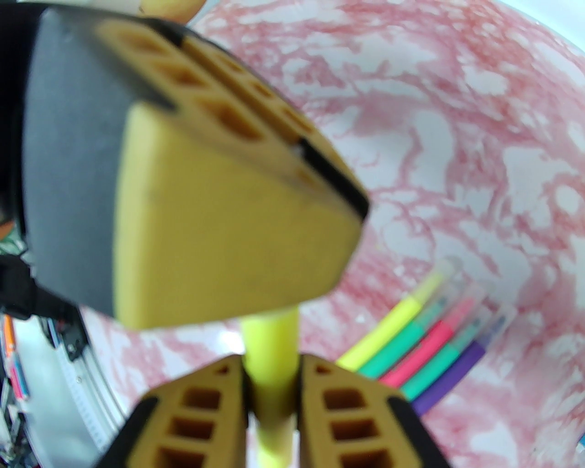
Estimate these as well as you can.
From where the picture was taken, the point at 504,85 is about 20.0 cm away.
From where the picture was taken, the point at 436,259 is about 19.7 cm away.
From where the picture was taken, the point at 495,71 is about 20.7 cm away.
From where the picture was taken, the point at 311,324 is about 22.4 cm away.
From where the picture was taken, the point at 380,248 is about 21.9 cm away.
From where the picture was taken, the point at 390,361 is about 17.8 cm away.
